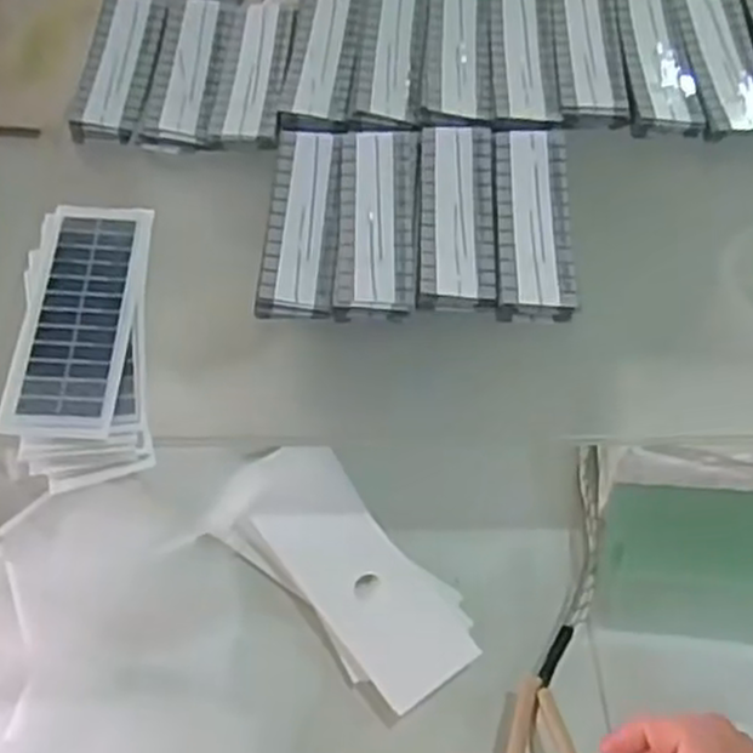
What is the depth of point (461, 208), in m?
0.509
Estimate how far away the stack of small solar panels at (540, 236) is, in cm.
50.9
